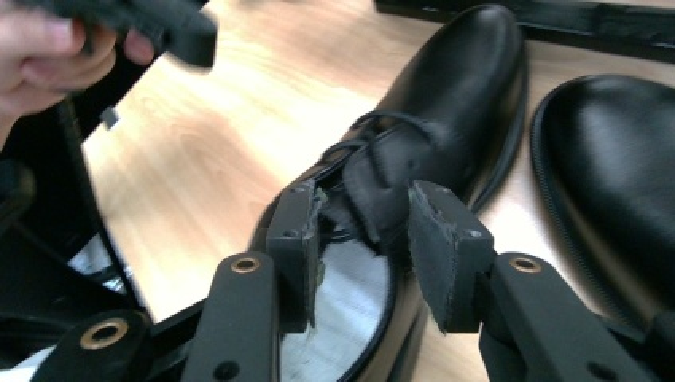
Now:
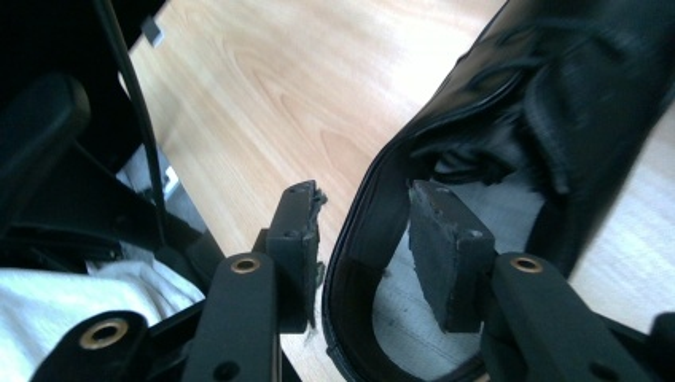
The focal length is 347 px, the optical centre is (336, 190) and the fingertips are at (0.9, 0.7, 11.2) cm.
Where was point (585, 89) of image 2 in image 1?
[398, 162]
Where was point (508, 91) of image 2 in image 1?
[341, 165]
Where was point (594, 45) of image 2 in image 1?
[408, 129]
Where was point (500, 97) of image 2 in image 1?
[334, 170]
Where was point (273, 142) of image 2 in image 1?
[208, 214]
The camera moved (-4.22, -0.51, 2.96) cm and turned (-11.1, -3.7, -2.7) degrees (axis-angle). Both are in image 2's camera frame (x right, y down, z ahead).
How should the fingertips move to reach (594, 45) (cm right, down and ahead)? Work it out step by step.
Match in image 1: (408, 129)
Lens distortion: small
With the camera's turn undone = (408, 129) rotated by (11.1, 3.7, 2.7) degrees = (441, 59)
Disparity in x = 441 - 594 = -153 px
Pixels from centre = 441 - 336 = 105 px
Depth = (focal length * move right - pixels from centre * move ahead) / disparity = (347 * (-4.22) - 105 * 2.96) / (-153) = (-1464.34 - 310.8) / (-153) = -1775.14 / (-153) = 11.6 cm
Right of the camera = (x - centre x) * depth / focal length = (594 - 336) * 11.6 / 347 = 8.6 cm
Down from the camera = (y - centre y) * depth / focal length = (45 - 190) * 11.6 / 347 = -4.8 cm
Offset = (right, down, depth) - fingertips = (8.6, -4.8, 11.6) - (0.9, 0.7, 11.2) = (7.7, -5.5, 0.4) cm
Would closing now pinch that exact spot? no
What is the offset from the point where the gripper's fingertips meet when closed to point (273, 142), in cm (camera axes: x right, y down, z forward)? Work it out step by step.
Match in image 1: (208, 214)
Lens distortion: small
With the camera's turn undone = (208, 214) rotated by (11.1, 3.7, 2.7) degrees = (233, 141)
Disparity in x = 233 - 273 = -40 px
Pixels from centre = 233 - 336 = -103 px
Depth = (focal length * move right - pixels from centre * move ahead) / disparity = (347 * (-4.22) - (-103) * 2.96) / (-40) = (-1464.34 - (-304.88)) / (-40) = -1159.46 / (-40) = 29.0 cm
Right of the camera = (x - centre x) * depth / focal length = (273 - 336) * 29.0 / 347 = -5.3 cm
Down from the camera = (y - centre y) * depth / focal length = (142 - 190) * 29.0 / 347 = -4.0 cm
Offset = (right, down, depth) - fingertips = (-5.3, -4.0, 29.0) - (0.9, 0.7, 11.2) = (-6.2, -4.7, 17.8) cm
Would closing now pinch that exact spot? no
